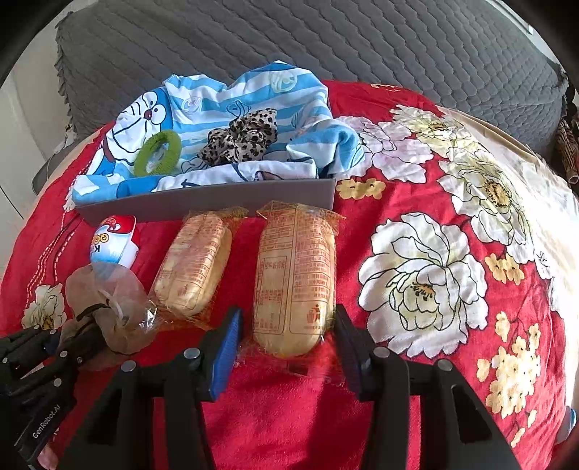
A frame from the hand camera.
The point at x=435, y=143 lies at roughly 21.6 centimeters from the camera.
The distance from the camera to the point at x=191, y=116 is 27.8 centimeters.
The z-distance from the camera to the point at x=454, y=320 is 10.9 centimeters.
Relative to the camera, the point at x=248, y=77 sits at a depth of 24.1 centimeters.
